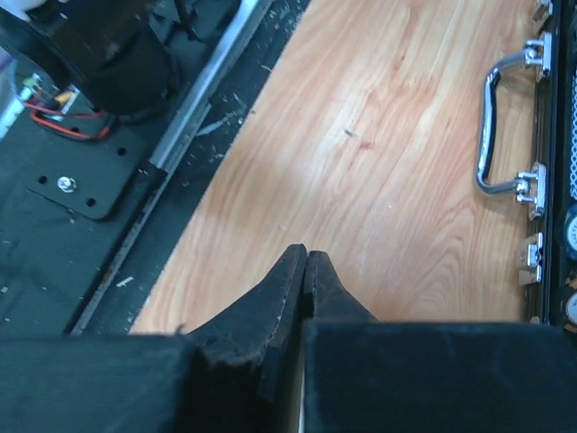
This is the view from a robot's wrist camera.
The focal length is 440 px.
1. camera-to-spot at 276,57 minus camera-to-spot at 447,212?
2.5 inches
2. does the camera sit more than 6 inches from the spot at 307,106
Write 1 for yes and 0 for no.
1
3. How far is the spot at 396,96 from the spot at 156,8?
7.5 inches
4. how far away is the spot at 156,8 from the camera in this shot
13.1 inches
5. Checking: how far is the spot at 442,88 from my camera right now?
12.2 inches
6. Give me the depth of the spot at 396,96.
12.3 inches
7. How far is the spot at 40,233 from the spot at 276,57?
8.4 inches
